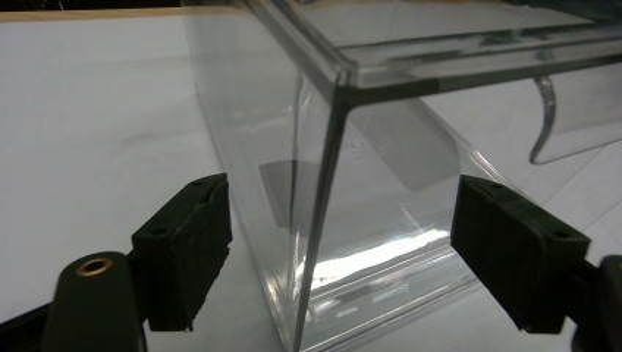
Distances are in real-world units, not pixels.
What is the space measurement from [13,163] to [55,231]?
0.057m

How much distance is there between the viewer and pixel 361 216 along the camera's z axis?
163mm

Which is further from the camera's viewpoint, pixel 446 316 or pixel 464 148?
pixel 464 148

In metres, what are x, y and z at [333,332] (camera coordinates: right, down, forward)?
(0.009, 0.060, 0.123)

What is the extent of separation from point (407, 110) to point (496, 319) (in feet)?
0.483

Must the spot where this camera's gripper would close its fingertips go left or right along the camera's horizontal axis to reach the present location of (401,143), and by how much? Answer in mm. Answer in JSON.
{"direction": "right", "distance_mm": 49}

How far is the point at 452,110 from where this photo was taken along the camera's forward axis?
9.39 inches

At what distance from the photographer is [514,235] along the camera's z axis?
0.072 m

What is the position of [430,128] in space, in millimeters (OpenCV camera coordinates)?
(83, -33, 221)

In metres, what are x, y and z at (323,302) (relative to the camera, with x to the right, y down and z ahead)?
(0.005, 0.052, 0.130)

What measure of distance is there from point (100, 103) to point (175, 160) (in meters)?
0.078

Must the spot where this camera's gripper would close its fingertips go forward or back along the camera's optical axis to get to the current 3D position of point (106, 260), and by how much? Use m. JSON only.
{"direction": "back", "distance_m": 0.050}

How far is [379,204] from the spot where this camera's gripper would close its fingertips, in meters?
0.062

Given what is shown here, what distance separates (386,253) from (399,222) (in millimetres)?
20

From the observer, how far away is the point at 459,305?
0.135 metres

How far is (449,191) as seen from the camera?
18.1cm

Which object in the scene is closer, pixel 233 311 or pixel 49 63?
pixel 233 311

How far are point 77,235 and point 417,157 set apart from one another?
184mm

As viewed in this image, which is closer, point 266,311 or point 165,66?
point 266,311

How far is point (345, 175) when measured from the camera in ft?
0.594

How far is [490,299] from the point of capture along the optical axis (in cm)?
13.8

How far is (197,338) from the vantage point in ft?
0.384

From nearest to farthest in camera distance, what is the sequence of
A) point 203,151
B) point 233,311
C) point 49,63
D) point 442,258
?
1. point 233,311
2. point 442,258
3. point 203,151
4. point 49,63

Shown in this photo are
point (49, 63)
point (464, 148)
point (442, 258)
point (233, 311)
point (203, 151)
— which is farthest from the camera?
point (49, 63)

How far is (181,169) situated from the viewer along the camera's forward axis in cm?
17.3

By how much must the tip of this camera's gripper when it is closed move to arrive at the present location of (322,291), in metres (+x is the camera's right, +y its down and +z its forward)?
(-0.005, 0.041, 0.019)

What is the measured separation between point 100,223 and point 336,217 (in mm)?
111
